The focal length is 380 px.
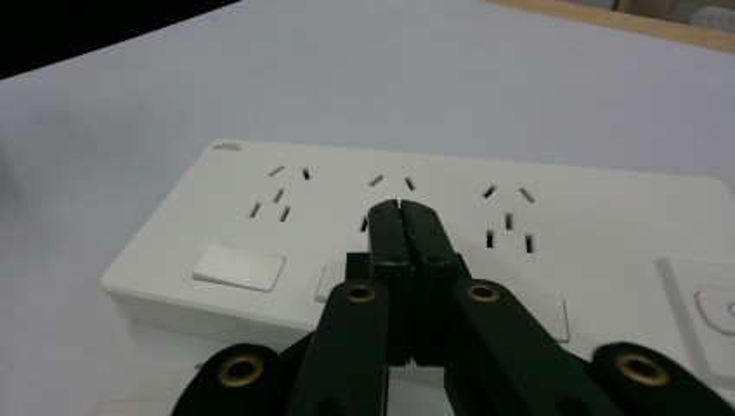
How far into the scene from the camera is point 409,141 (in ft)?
0.682

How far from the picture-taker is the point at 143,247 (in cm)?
13.6

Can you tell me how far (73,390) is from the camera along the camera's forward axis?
12.6 cm

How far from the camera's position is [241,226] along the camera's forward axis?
139mm

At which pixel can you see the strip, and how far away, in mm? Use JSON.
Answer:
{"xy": [486, 234], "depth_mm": 128}

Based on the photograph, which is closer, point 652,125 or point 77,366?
point 77,366

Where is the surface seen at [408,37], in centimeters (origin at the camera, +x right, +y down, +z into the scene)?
(3.3, -13.8, 30.4)

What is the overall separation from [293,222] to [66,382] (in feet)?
0.309

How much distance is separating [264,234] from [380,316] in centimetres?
8.2

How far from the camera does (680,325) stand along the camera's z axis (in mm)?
101

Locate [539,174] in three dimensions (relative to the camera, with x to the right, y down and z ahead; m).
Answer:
(0.067, -0.013, 0.146)

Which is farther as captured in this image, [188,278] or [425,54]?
[425,54]

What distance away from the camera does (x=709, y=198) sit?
131 millimetres

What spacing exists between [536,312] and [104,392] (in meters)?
0.141

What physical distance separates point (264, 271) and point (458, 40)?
25.1cm

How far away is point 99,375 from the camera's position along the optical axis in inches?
5.09

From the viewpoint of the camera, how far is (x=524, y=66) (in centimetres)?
25.6

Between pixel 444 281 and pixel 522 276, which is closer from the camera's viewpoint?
pixel 444 281
